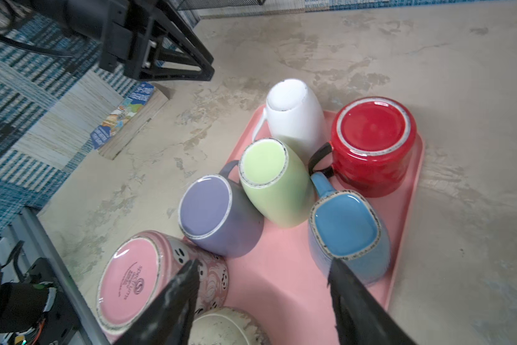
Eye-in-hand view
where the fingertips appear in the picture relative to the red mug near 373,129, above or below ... Below
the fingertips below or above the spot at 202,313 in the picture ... Above
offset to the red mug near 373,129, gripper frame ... Right: 11.7 cm, up: 0.9 cm, forward: 14.6 cm
